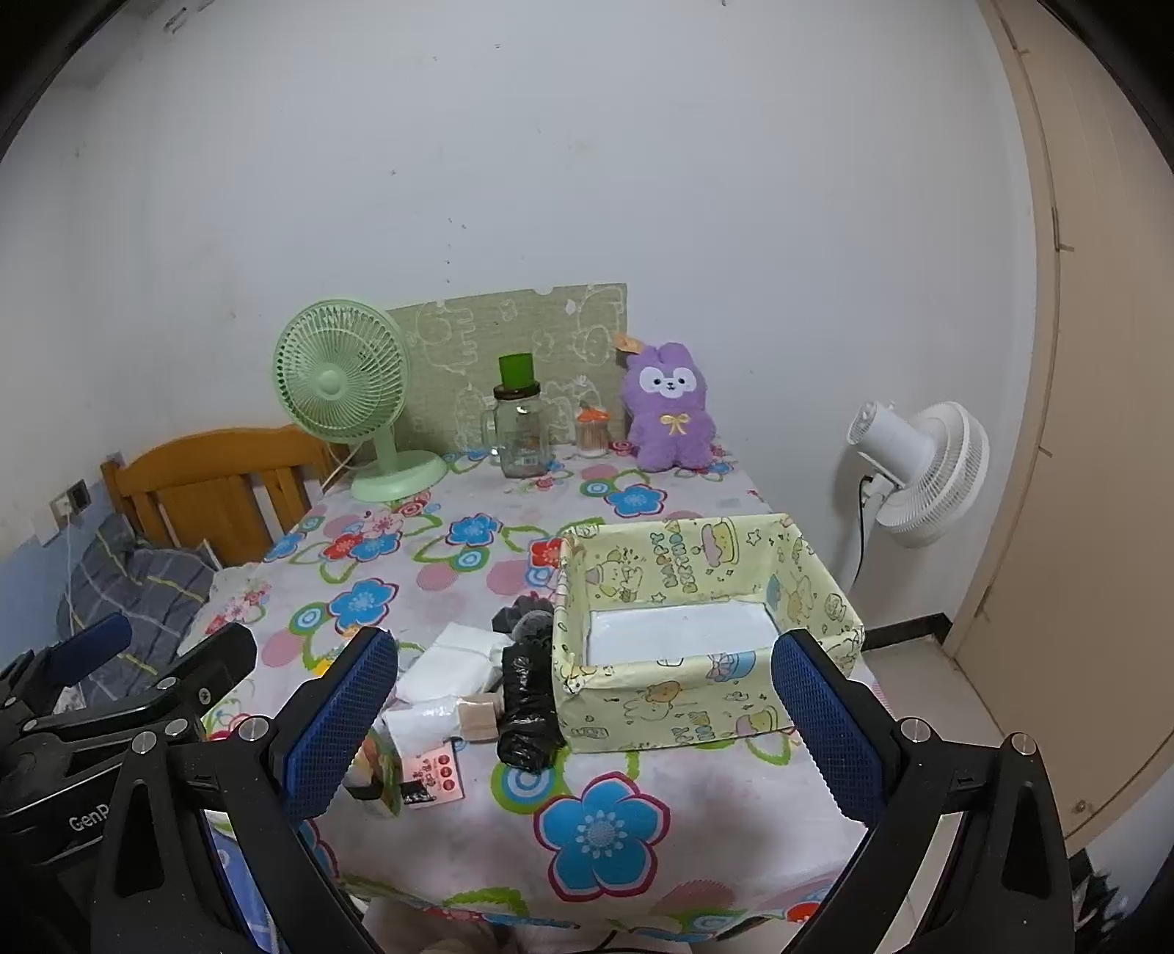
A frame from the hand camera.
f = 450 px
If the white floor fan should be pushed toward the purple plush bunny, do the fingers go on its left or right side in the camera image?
right
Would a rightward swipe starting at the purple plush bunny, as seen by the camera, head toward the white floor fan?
yes
